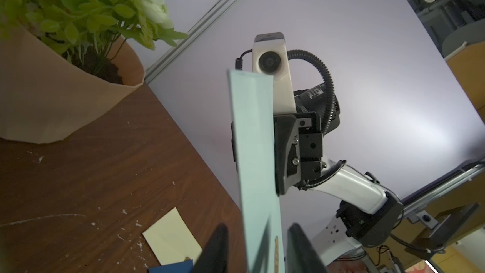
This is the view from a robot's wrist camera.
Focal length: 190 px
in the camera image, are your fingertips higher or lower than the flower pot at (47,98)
Lower.
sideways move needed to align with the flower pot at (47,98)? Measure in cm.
Left by 27.9 centimeters.
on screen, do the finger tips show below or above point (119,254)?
Above.
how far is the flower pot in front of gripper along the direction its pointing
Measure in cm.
About 17.4 centimeters.
